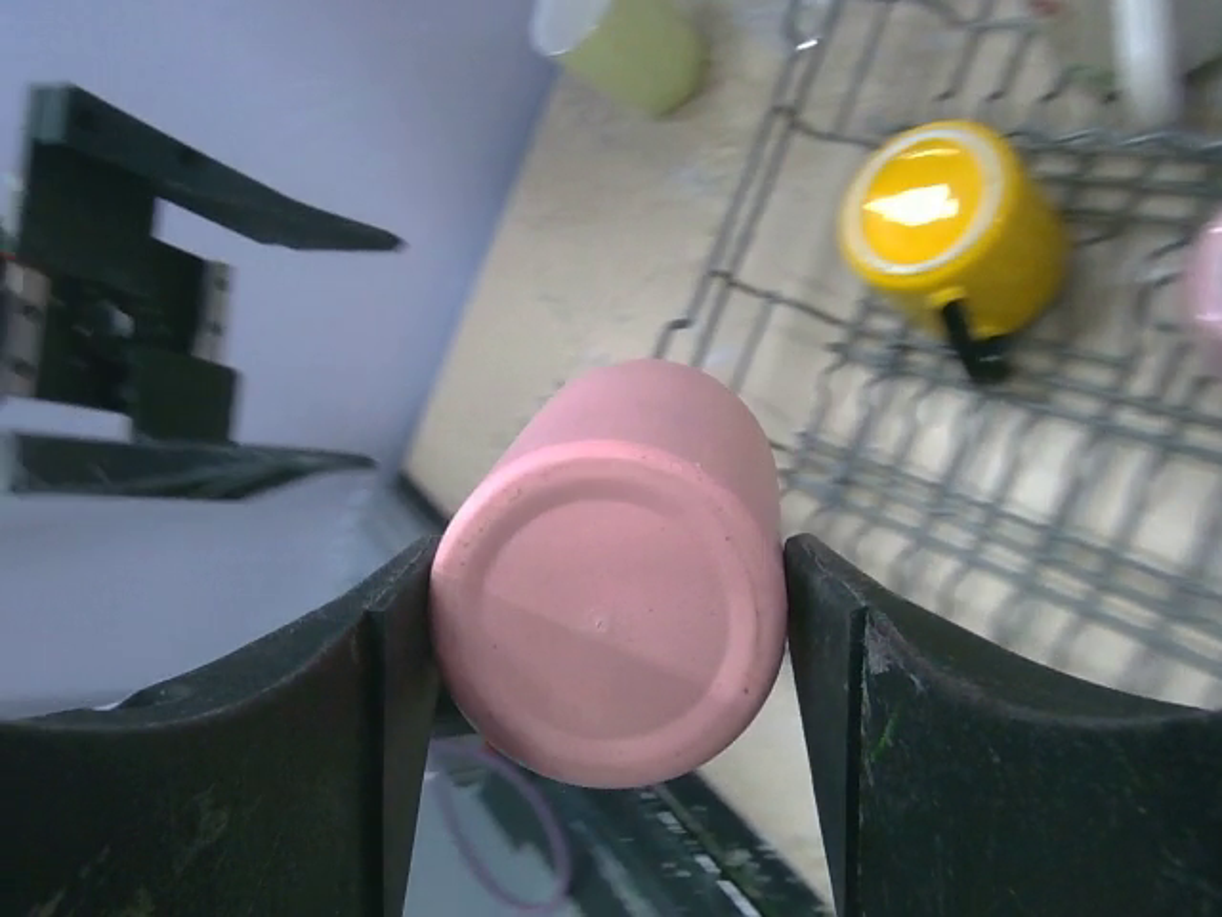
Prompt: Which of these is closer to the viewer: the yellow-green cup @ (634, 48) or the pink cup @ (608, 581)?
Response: the pink cup

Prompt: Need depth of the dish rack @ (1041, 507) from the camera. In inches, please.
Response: 14.8 in

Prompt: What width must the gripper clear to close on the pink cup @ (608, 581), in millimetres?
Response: 58 mm

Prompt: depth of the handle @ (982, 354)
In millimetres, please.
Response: 355 mm

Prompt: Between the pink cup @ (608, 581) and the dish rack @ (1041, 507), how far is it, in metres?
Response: 0.332 m

